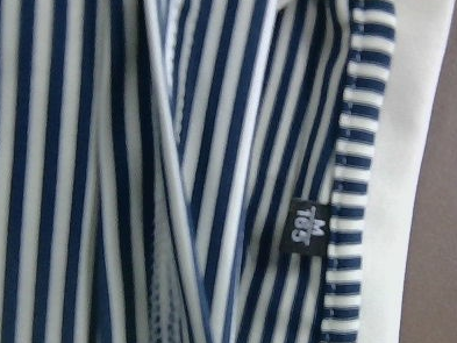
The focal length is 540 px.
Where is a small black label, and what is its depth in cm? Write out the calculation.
Pixel: (305, 235)
Opposite edges: (302, 253), (311, 201)
Size in the image = sqrt((311 - 302)^2 + (253 - 201)^2) = 53 px
Physical size: about 1.4 cm
Depth = focal length * physical size / size in the image = 540 * 1.4 / 53 = 14.3 cm
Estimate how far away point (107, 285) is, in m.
0.127
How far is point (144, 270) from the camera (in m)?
0.130
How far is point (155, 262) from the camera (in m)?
0.130
